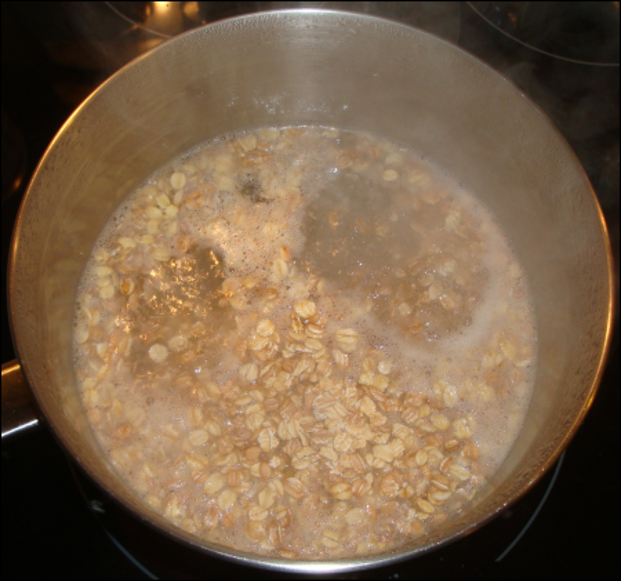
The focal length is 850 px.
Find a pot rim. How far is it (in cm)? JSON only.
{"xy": [307, 563], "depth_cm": 24.7}
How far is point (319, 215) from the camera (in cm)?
34.7
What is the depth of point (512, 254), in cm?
34.6
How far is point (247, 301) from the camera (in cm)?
32.7
